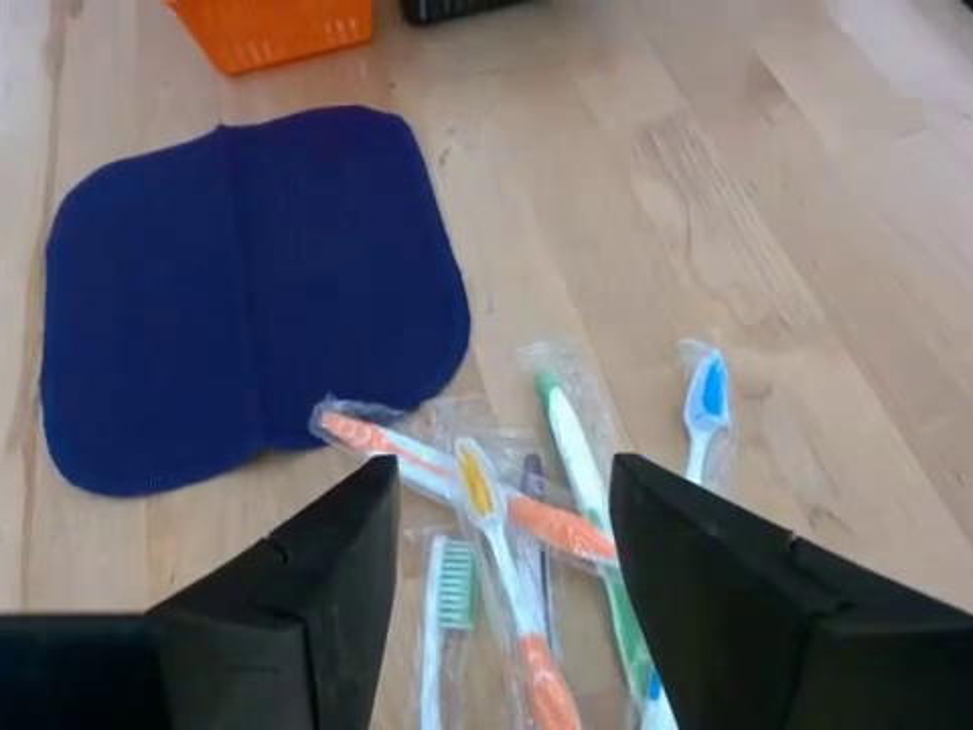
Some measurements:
the orange slotted basket at pixel 254,33 less than 20 centimetres from the end effector fingertips
Format: JSON
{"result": false}
